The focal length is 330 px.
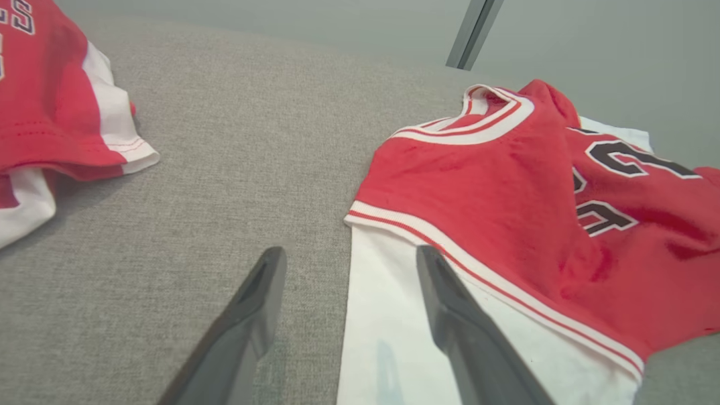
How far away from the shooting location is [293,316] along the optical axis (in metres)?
0.143

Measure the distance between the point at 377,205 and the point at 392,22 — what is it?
0.571 m

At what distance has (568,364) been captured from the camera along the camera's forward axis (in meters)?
0.143

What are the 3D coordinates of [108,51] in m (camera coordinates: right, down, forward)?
(-0.198, -0.119, 0.261)

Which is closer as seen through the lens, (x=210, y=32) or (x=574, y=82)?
(x=210, y=32)

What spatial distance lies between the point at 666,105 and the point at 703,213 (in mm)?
906

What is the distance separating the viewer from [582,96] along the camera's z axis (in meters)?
0.792

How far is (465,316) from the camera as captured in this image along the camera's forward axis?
2.88 inches

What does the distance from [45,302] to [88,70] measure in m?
0.141

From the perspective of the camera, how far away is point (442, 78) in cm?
37.1

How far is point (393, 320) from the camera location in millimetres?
149

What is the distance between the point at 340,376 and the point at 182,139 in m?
0.162

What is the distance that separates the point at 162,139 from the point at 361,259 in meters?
0.138

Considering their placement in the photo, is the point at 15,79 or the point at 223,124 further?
the point at 223,124

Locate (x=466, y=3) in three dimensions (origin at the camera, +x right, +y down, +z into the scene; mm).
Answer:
(198, -369, 633)

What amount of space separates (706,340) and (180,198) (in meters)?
0.331

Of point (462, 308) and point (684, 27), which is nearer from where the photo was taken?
point (462, 308)

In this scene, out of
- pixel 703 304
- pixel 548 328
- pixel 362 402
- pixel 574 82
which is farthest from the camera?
pixel 574 82

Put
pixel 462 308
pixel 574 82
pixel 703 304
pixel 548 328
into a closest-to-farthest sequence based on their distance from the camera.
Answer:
pixel 462 308, pixel 548 328, pixel 703 304, pixel 574 82

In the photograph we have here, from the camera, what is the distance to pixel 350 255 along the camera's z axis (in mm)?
169

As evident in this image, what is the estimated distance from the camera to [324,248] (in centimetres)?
16.8

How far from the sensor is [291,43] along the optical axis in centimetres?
36.1

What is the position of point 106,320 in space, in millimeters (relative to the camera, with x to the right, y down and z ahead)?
(-102, 47, 125)
